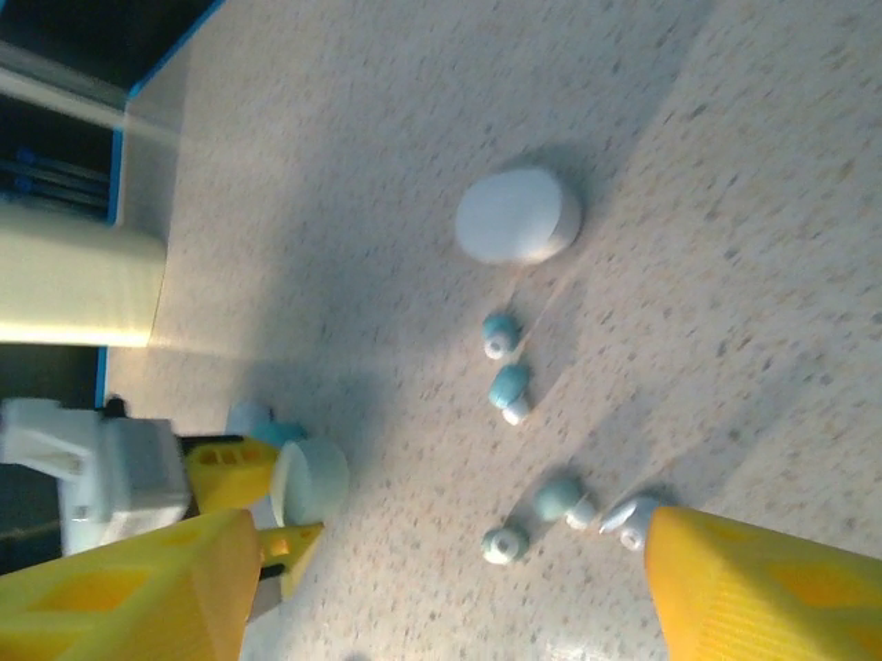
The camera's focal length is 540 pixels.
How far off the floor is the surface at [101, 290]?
5.6 cm.
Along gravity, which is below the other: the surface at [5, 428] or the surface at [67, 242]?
The surface at [67, 242].
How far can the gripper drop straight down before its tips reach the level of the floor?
14.7 cm.
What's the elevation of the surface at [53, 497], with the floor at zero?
15.9 cm.
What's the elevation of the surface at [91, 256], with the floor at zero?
7.0 cm.
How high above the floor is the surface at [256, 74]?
0.0 cm.
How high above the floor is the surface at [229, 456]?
7.6 cm.
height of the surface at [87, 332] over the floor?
6.0 cm.
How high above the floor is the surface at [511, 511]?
0.0 cm.
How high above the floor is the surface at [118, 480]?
15.1 cm.
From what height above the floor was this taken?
22.0 cm.
